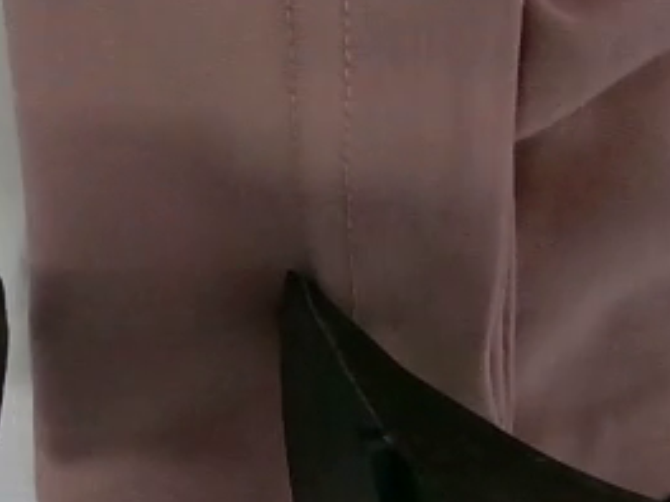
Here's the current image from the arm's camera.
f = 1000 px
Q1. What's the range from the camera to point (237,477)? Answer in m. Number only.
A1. 0.160

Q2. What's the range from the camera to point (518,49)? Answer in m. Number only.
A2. 0.131

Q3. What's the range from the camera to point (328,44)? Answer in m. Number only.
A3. 0.131

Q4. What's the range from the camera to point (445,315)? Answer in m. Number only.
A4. 0.145

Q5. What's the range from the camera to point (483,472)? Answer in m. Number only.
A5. 0.084

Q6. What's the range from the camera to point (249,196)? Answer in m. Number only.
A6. 0.141

